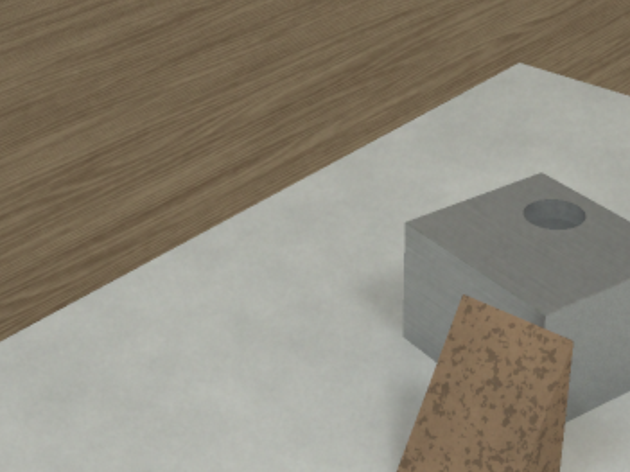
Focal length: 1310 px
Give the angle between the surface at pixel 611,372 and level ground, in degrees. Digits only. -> 90
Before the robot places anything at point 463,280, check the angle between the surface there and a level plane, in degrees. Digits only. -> 90
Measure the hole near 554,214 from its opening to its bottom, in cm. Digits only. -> 0.9
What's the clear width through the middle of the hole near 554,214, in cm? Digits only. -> 2.6
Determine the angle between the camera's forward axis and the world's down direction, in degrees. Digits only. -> 60
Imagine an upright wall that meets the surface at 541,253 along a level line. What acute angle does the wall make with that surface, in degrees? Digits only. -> 90
